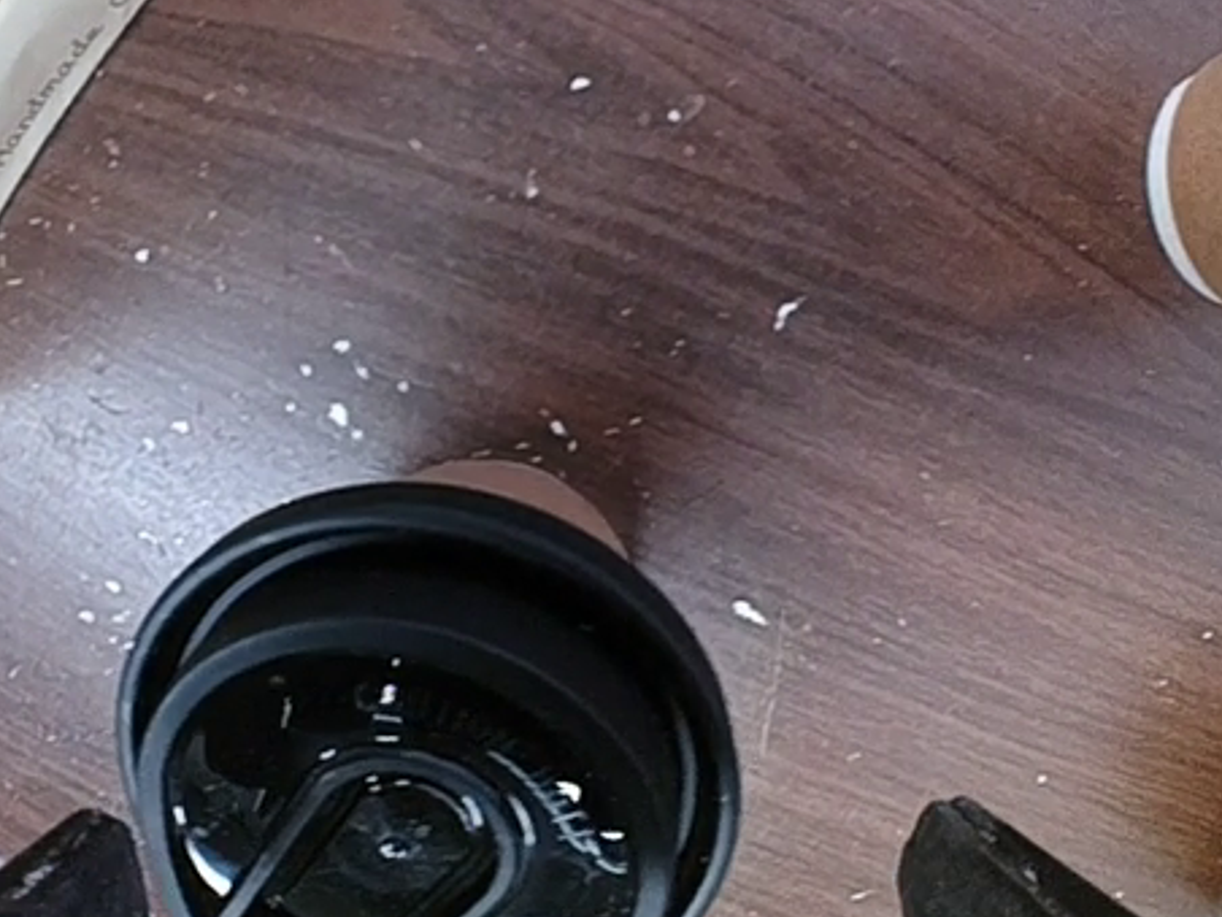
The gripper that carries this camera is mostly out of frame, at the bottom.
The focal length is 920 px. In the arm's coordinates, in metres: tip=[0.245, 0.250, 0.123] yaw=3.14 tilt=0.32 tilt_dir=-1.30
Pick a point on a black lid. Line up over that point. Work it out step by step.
Black lid: at (428, 753)
Going straight down, the gripper lands at: (529, 844)
Gap right in the image ≈ -0.012 m
Gap up in the image ≈ 0.013 m
Image right, in the arm's axes = (cos(yaw), sin(yaw)) = (cos(3.14), sin(3.14)) = (-1.000, 0.002)
Image up, in the arm's axes = (-sin(yaw), cos(yaw)) = (-0.002, -1.000)
Move = gap right * image right + gap up * image up = -0.012 * (-1.000, 0.002) + 0.013 * (-0.002, -1.000) = (0.012, -0.013) m
New position = tip + move = (0.245, 0.250) + (0.012, -0.013) = (0.257, 0.237) m
Length of the move = sqrt(0.012^2 + (-0.013)^2) = 0.018 m
Lined up already (within 0.02 m)? 0.018 < 0.02, so yes
